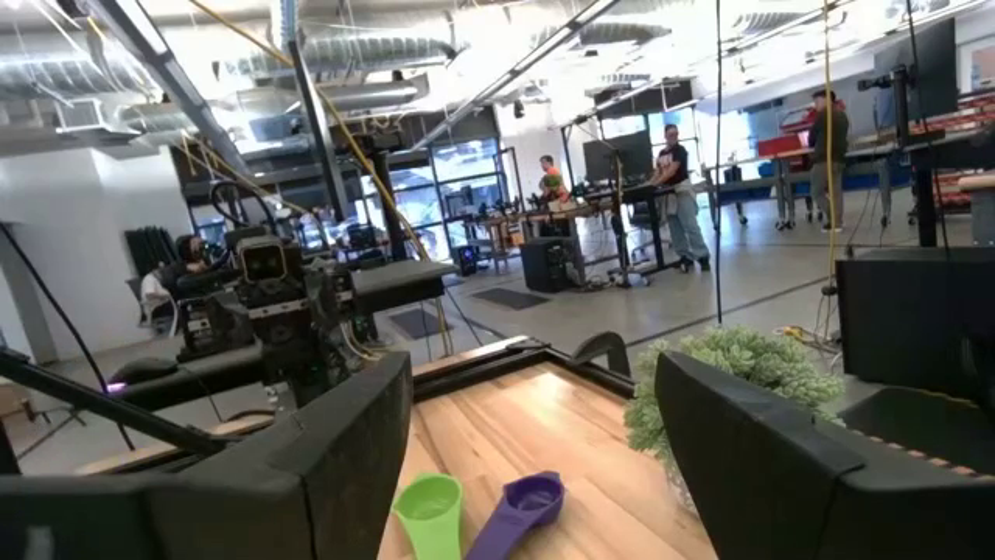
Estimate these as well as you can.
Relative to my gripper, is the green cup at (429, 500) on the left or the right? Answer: Left
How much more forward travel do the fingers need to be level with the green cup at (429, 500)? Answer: About 27.2 cm
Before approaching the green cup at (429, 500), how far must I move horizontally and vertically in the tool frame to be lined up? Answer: 7.1 cm to the left, 29.6 cm down
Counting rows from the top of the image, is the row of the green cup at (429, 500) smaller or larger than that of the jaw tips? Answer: Larger
